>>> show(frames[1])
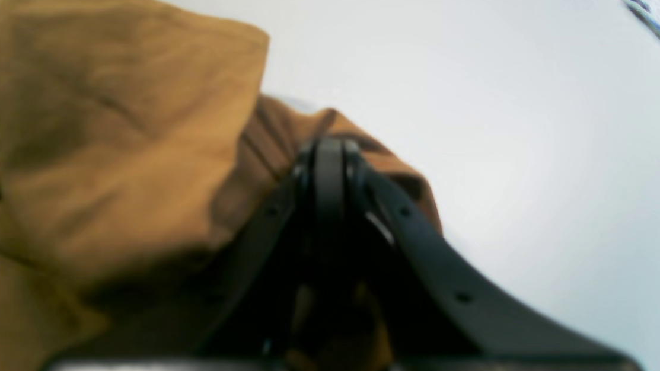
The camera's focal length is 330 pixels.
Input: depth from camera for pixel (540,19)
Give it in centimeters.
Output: Around 27.0 centimeters
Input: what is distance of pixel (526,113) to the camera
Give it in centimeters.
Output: Around 19.6 centimeters
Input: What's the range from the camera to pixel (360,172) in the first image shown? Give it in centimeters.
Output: Around 9.7 centimeters
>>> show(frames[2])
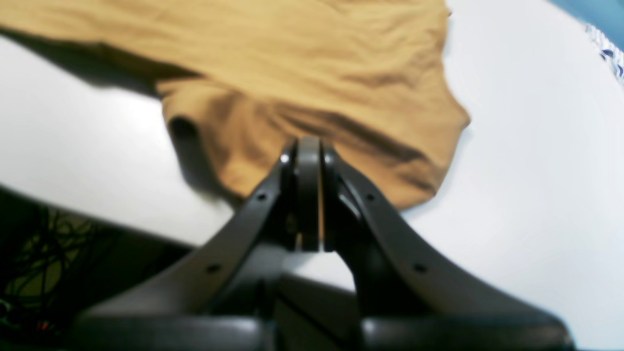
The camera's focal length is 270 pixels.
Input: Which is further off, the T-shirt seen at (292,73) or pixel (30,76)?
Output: The T-shirt seen at (292,73)
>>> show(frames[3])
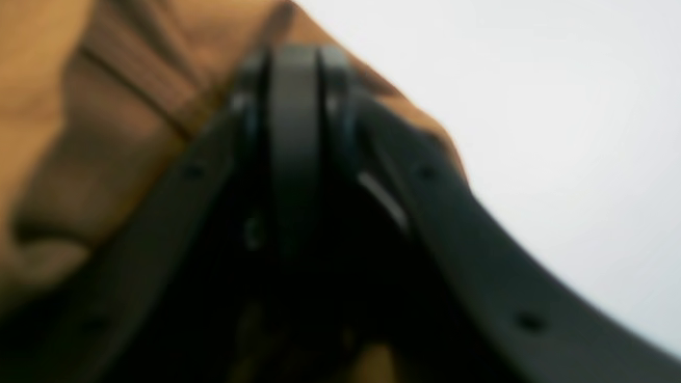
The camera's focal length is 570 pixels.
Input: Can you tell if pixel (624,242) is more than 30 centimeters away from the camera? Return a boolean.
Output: False
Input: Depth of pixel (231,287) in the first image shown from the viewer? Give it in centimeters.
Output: Around 6.0 centimeters
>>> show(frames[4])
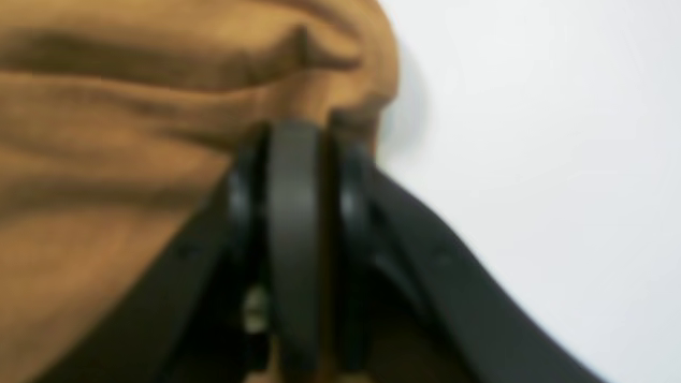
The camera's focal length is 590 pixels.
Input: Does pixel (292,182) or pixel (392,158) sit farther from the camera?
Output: Pixel (392,158)
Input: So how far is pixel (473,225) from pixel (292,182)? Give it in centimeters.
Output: Around 4.5 centimeters
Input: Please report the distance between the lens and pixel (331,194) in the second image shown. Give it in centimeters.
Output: Around 9.2 centimeters
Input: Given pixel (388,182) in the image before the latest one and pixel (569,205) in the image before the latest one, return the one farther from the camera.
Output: Pixel (569,205) in the image before the latest one
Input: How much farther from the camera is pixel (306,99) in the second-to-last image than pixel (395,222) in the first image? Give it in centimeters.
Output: 2.3 centimeters
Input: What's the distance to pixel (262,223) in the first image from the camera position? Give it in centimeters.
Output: Around 8.0 centimeters
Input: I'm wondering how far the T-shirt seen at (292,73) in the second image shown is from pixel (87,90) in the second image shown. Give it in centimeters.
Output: Around 15.4 centimeters
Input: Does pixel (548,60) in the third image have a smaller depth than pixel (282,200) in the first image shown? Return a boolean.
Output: False
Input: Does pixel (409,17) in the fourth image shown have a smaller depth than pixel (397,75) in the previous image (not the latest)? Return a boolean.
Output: True
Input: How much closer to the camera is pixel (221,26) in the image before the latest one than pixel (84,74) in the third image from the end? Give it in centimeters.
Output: 6.2 centimeters
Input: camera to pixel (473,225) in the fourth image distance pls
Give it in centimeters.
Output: Around 12.2 centimeters
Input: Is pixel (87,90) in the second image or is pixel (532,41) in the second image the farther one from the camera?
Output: Pixel (532,41) in the second image
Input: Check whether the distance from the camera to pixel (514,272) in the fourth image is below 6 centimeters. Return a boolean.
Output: False
